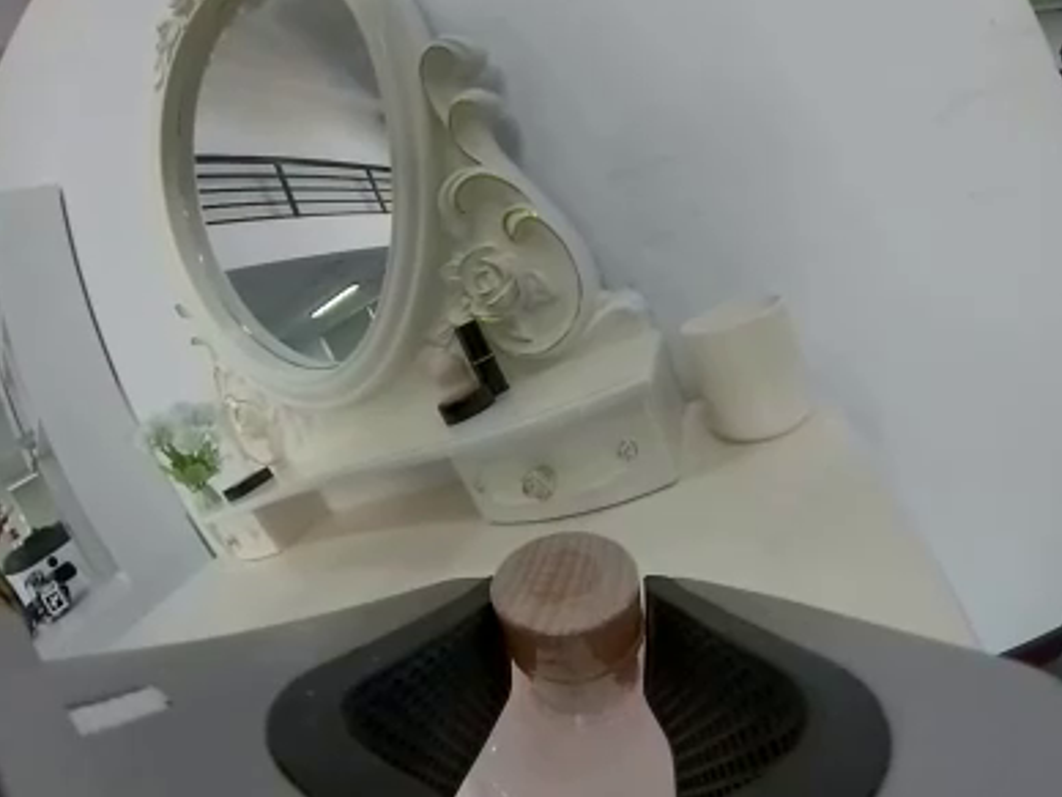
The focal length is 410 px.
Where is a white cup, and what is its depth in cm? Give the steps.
Location: (748, 362)
Endpoints: (699, 385), (799, 355)
Apparent size = sqrt((799 - 699)^2 + (385 - 355)^2) = 104 px
True size: about 7.6 cm
Distance from the camera = focal length * true size / apparent size = 410 * 7.6 / 104 = 30.0 cm
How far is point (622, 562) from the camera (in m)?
0.10
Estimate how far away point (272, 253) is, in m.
3.25
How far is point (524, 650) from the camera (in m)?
0.09
